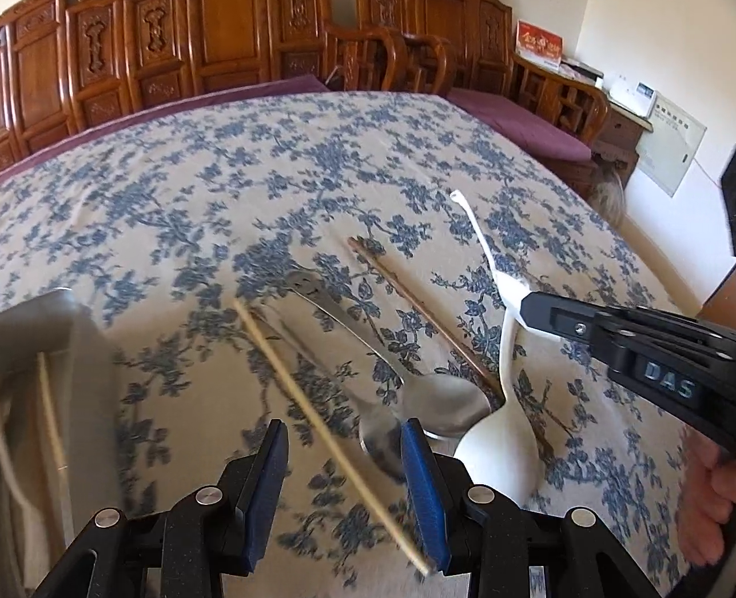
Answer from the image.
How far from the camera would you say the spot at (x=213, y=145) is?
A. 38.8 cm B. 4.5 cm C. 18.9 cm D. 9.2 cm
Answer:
A.
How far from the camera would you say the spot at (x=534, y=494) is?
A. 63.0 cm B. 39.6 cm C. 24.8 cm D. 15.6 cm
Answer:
D.
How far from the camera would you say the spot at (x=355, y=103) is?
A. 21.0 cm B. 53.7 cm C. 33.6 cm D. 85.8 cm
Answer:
B.
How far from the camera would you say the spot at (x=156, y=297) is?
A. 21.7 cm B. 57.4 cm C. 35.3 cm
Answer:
A.
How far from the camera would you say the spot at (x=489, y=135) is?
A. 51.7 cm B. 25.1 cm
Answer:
A.
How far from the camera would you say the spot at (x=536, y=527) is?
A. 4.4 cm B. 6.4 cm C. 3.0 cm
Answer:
B.
